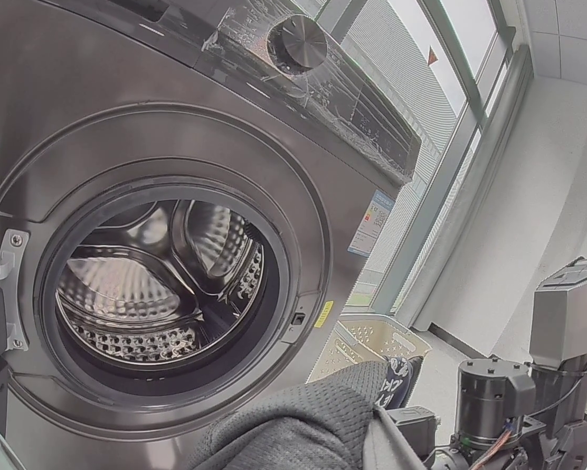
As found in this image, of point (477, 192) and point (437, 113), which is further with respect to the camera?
point (477, 192)

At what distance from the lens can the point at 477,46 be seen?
1624 mm

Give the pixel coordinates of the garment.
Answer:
(292,457)

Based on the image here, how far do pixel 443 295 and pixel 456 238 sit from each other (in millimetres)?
551

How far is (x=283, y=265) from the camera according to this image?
1.247ft

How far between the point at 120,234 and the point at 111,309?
16.2cm

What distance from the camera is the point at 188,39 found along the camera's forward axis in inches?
8.33

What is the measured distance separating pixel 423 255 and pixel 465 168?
0.820m

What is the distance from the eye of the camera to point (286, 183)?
33.9 centimetres

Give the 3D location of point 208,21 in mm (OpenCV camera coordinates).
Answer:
(-81, -186, 208)

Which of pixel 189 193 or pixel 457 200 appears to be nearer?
pixel 189 193

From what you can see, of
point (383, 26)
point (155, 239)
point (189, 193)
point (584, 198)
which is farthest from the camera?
point (584, 198)

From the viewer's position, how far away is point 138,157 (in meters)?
0.241

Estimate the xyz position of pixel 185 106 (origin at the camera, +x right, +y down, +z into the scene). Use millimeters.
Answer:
(-103, -119, 242)

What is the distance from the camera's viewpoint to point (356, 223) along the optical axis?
0.425m

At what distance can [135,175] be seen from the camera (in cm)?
24.5

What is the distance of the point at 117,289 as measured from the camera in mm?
534

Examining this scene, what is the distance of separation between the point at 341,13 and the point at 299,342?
117.5 cm
